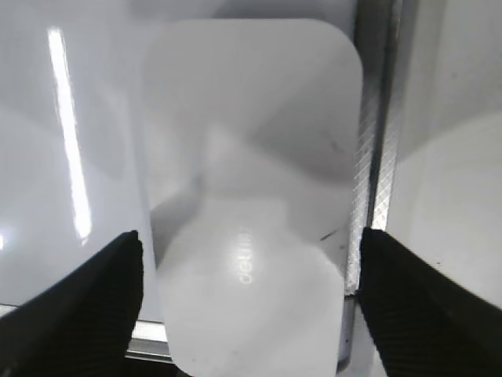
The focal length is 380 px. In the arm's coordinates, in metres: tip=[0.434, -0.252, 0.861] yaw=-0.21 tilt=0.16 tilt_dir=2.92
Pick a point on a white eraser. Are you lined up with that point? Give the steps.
White eraser: at (251, 197)
Where the gripper would land: (249, 254)
Error right in the picture ≈ 0.002 m
Error up in the picture ≈ 0.021 m
Picture right, in the arm's axes = (cos(yaw), sin(yaw)) = (cos(-0.21), sin(-0.21)) = (0.978, -0.208)
Picture up, in the arm's axes = (-sin(yaw), cos(yaw)) = (0.208, 0.978)
Move = error right × picture right + error up × picture up = 0.002 × (0.978, -0.208) + 0.021 × (0.208, 0.978) = (0.006, 0.020) m
Goal = tip + move = (0.434, -0.252) + (0.006, 0.020) = (0.440, -0.232) m
Distance to move = √(0.006² + 0.020²) = 0.021 m
Lined up (within 0.02 m)? 0.021 ≥ 0.02, so no
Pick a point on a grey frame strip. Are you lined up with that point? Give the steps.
Grey frame strip: at (365, 165)
Where the gripper would land: (249, 254)
Error right in the picture ≈ 0.038 m
Error up in the picture ≈ 0.020 m
Picture right, in the arm's axes = (cos(yaw), sin(yaw)) = (cos(-0.21), sin(-0.21)) = (0.978, -0.208)
Picture up, in the arm's axes = (-sin(yaw), cos(yaw)) = (0.208, 0.978)
Move = error right × picture right + error up × picture up = 0.038 × (0.978, -0.208) + 0.020 × (0.208, 0.978) = (0.041, 0.012) m
Goal = tip + move = (0.434, -0.252) + (0.041, 0.012) = (0.475, -0.240) m
Distance to move = √(0.041² + 0.012²) = 0.043 m
Lined up (within 0.02 m)? 0.043 ≥ 0.02, so no
